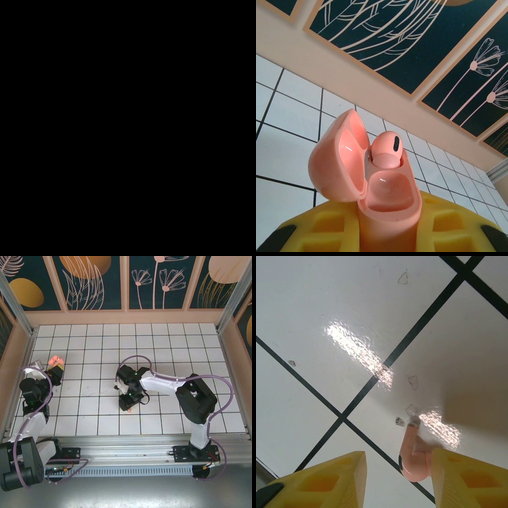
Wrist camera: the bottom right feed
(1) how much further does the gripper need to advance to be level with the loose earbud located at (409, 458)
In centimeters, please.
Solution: 1.4 centimeters.
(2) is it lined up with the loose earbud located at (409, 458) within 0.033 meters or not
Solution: Yes.
